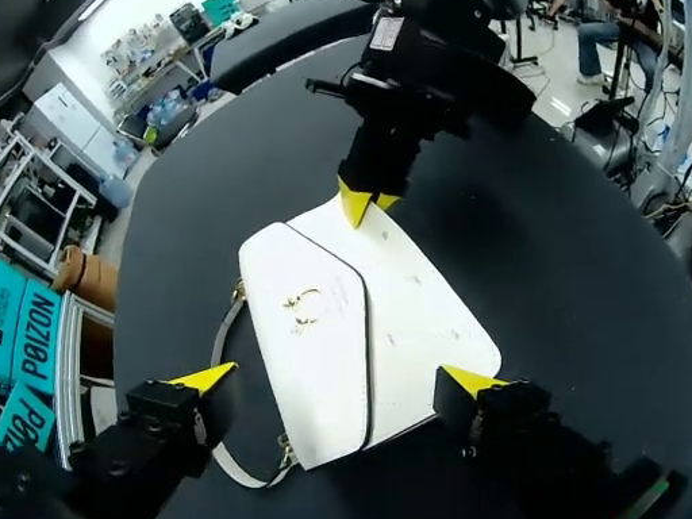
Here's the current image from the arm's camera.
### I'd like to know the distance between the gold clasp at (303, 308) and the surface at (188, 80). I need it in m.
5.087 m.

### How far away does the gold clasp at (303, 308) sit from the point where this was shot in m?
0.193 m.

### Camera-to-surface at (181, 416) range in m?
0.060 m.

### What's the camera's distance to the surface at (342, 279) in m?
0.196 m.

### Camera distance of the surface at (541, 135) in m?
0.246 m.

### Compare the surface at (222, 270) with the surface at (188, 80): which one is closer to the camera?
The surface at (222, 270).

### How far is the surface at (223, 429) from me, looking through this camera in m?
0.081 m.

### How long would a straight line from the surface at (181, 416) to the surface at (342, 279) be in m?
0.146 m.

